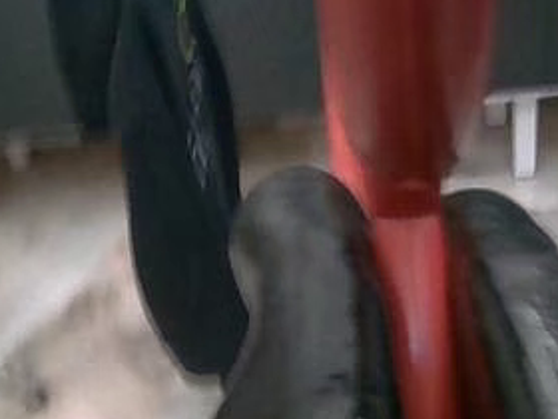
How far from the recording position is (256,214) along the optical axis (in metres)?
0.095

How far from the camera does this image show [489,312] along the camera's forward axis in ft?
0.242

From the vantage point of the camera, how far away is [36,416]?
3.949 ft

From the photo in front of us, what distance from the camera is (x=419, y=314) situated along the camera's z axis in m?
0.079

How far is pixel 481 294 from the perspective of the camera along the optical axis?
7.7 centimetres

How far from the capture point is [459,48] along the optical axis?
0.075m

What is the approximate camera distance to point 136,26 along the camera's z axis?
1.947 feet

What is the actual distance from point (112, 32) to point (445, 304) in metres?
0.551

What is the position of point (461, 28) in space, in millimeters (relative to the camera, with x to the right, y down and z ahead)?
(17, -16, 74)

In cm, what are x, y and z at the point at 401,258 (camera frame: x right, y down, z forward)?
(1.3, 0.5, 8.5)

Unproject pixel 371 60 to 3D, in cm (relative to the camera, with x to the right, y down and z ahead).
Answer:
(0.9, -1.4, 7.7)

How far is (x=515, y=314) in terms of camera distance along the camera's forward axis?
7.1 centimetres

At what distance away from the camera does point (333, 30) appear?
7.9 cm
